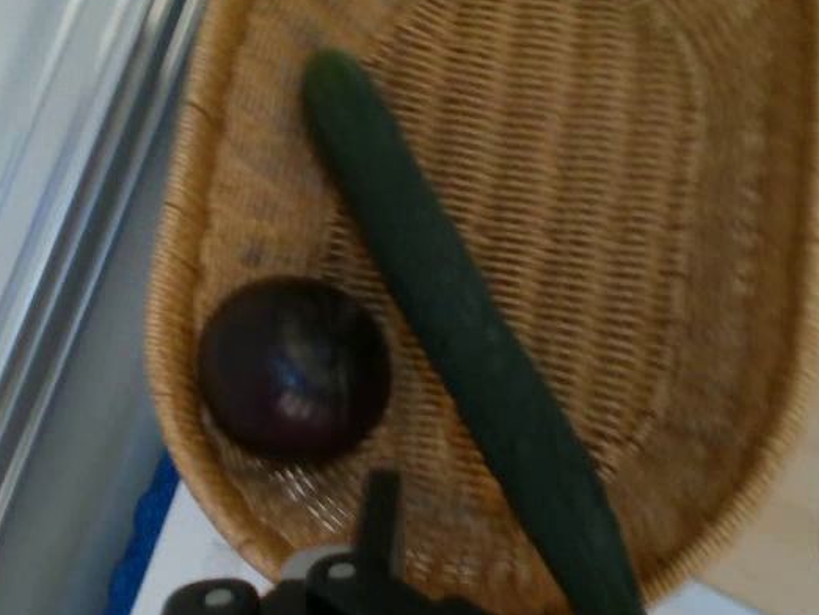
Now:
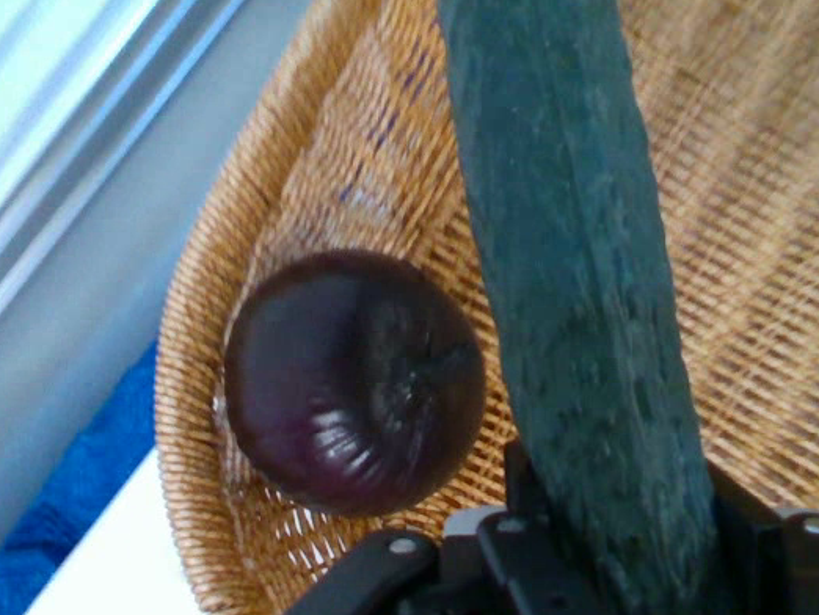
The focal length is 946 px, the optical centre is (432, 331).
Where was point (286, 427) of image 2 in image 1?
[253, 404]
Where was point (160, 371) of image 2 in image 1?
[155, 399]
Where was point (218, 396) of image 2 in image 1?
[203, 413]
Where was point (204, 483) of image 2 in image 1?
[210, 468]
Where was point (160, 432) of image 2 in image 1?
[167, 439]
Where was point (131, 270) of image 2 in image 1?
[117, 413]
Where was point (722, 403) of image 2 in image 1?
[553, 302]
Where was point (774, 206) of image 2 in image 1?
[538, 163]
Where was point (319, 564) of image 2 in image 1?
[315, 515]
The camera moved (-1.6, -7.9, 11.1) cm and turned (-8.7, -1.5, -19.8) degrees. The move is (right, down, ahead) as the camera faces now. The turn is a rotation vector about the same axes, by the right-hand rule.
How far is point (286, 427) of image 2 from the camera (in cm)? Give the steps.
Same point in image 1: (253, 404)
Lens distortion: small
Corrected for the turn = (253, 404) rotated by (8.7, 1.5, 19.8) degrees = (288, 202)
Disparity in y = 202 - 427 = -225 px
Pixels from centre = 202 - 331 = -129 px
Depth = (focal length * move down - pixels from centre * move ahead) / disparity = (946 * (-7.9) - (-129) * 11.1) / (-225) = (-7473.4 - (-1431.9)) / (-225) = -6041.5 / (-225) = 26.9 cm
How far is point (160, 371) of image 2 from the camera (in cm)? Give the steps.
Same point in image 1: (155, 399)
Lens distortion: small
Corrected for the turn = (155, 399) rotated by (8.7, 1.5, 19.8) degrees = (197, 164)
Disparity in y = 164 - 371 = -207 px
Pixels from centre = 164 - 331 = -167 px
Depth = (focal length * move down - pixels from centre * move ahead) / disparity = (946 * (-7.9) - (-167) * 11.1) / (-207) = (-7473.4 - (-1853.7)) / (-207) = -5619.7 / (-207) = 27.1 cm
